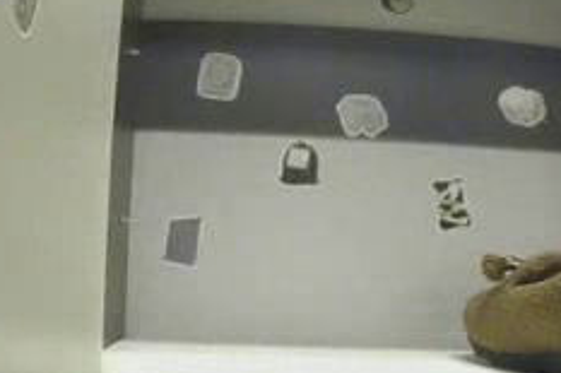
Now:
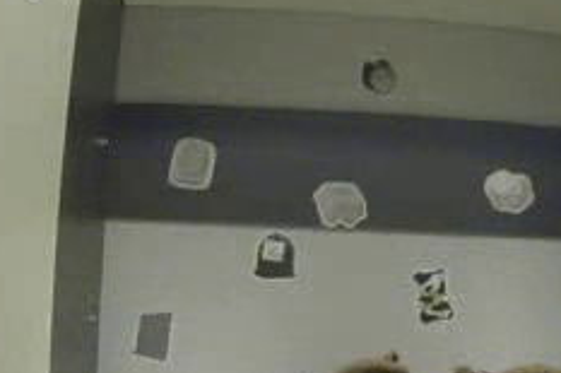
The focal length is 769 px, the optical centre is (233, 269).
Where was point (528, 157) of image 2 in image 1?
[539, 75]
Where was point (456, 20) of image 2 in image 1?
out of view
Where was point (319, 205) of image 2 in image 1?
[341, 116]
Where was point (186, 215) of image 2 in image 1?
[214, 124]
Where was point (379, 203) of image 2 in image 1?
[398, 115]
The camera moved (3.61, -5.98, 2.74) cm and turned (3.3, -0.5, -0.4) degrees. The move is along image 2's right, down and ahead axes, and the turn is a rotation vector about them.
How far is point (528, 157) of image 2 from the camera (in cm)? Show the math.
In image 1: (539, 75)
Lens distortion: too large to triangulate
Depth by eye ≈ 77.6 cm
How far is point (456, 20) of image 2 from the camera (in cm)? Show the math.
In image 1: out of view, so can't triangulate
Depth by eye ≈ 77.5 cm
